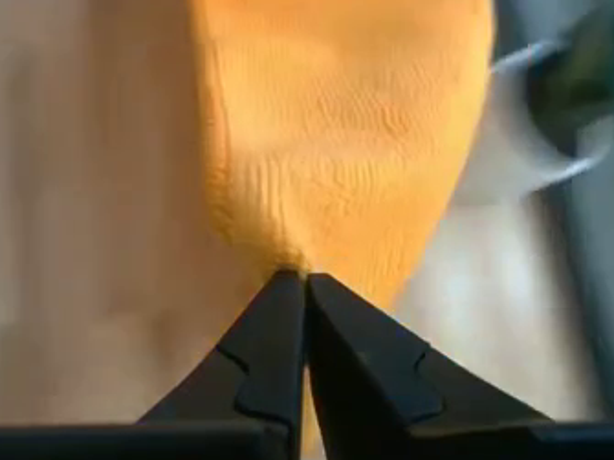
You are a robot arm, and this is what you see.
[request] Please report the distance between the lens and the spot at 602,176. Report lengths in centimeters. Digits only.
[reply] 56.1
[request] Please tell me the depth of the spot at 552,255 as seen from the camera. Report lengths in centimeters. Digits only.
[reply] 50.9
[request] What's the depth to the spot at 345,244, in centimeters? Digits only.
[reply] 14.0
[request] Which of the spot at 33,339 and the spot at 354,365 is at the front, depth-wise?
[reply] spot at 354,365
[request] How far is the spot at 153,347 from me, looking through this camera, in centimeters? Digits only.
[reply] 34.0
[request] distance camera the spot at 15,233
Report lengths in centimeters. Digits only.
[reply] 31.8
